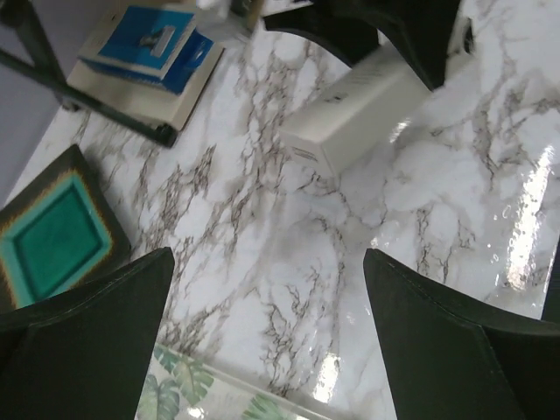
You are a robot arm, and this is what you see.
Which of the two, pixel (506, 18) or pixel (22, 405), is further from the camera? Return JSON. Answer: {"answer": "pixel (506, 18)"}
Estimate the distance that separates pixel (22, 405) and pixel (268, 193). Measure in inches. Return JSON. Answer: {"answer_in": 13.3}
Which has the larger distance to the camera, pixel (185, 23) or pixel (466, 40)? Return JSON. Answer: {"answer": "pixel (185, 23)"}
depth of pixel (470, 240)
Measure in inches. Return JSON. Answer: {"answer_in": 12.5}
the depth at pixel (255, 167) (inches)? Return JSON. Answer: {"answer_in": 16.3}
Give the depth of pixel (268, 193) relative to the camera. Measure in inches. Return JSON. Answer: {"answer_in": 15.6}
